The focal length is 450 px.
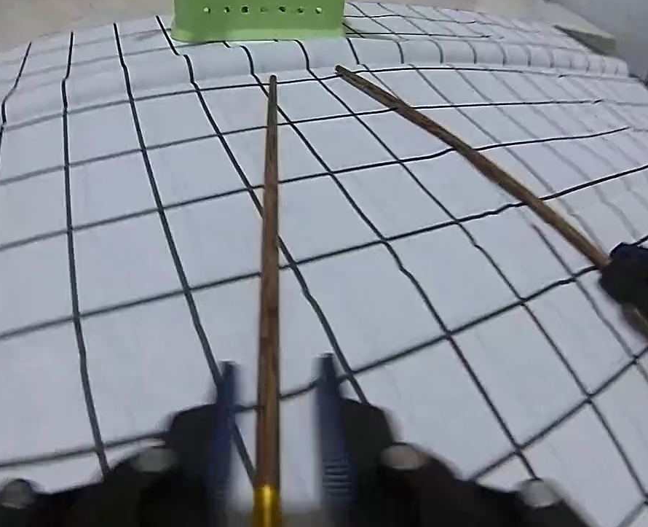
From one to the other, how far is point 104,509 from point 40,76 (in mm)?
303

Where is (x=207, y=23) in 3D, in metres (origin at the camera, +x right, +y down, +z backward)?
(-0.084, -0.182, -0.296)

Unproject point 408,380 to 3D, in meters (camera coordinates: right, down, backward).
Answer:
(0.028, 0.037, -0.139)

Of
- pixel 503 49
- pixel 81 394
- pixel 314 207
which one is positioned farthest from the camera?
pixel 503 49

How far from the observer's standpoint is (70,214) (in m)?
0.166

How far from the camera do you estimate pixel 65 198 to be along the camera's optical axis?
0.172m

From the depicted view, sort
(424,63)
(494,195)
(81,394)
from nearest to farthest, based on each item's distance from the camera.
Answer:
(81,394), (494,195), (424,63)

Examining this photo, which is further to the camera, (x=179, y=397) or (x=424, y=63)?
(x=424, y=63)

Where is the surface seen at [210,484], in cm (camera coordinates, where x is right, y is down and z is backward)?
(-2.1, 4.3, -7.7)

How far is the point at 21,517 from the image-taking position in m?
0.054

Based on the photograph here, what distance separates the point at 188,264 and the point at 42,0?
51.8 centimetres

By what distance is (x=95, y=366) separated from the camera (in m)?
0.124

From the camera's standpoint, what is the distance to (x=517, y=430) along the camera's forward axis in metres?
0.131

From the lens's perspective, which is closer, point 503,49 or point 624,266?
point 624,266

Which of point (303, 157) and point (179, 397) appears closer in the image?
point (179, 397)

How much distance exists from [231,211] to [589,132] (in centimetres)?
28.3

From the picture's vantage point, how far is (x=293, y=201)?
0.189m

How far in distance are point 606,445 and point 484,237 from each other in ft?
0.336

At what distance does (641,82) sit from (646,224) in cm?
39.7

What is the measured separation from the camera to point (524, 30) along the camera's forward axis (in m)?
0.479

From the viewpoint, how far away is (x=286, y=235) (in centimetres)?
17.5

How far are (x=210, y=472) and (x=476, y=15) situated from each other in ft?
1.892

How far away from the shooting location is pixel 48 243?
154mm
